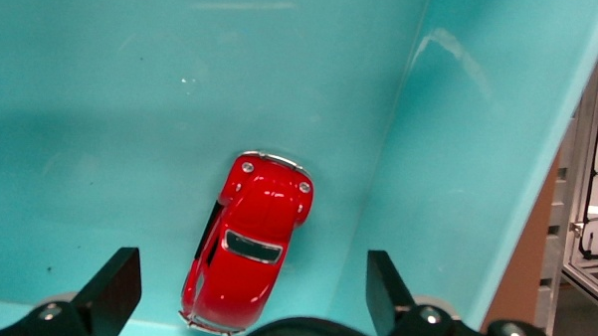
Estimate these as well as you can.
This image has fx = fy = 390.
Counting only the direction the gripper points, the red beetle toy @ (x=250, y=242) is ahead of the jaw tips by 3.0 cm.
